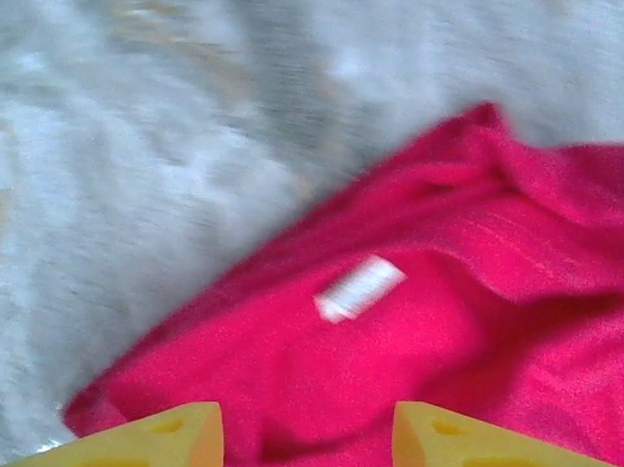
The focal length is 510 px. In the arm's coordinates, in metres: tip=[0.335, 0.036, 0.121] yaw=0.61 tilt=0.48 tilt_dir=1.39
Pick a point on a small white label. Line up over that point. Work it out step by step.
Small white label: pixel (375, 277)
Spot straight below the gripper: (215, 309)
Offset right in the image ≈ 0.060 m
Offset up in the image ≈ 0.009 m
Image right, in the arm's axes = (cos(yaw), sin(yaw)) = (cos(0.61), sin(0.61)) = (0.820, 0.573)
Image up, in the arm's axes = (-sin(yaw), cos(yaw)) = (-0.573, 0.820)
Move = offset right × image right + offset up × image up = 0.060 × (0.820, 0.573) + 0.009 × (-0.573, 0.820) = (0.044, 0.042) m
New position = tip + move = (0.335, 0.036) + (0.044, 0.042) = (0.379, 0.078) m
Distance to move = √(0.044² + 0.042²) = 0.061 m
Lined up before the move (within 0.02 m)? 0.061 ≥ 0.02, so no
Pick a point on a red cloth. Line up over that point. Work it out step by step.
Red cloth: pixel (541, 258)
Spot straight below the gripper: (215, 309)
Offset right in the image ≈ 0.127 m
Offset up in the image ≈ 0.015 m
Image right, in the arm's axes = (cos(yaw), sin(yaw)) = (cos(0.61), sin(0.61)) = (0.820, 0.573)
Image up, in the arm's axes = (-sin(yaw), cos(yaw)) = (-0.573, 0.820)
Move = offset right × image right + offset up × image up = 0.127 × (0.820, 0.573) + 0.015 × (-0.573, 0.820) = (0.096, 0.085) m
New position = tip + move = (0.335, 0.036) + (0.096, 0.085) = (0.431, 0.121) m
Distance to move = √(0.096² + 0.085²) = 0.128 m
Lined up before the move (within 0.02 m)? 0.128 ≥ 0.02, so no
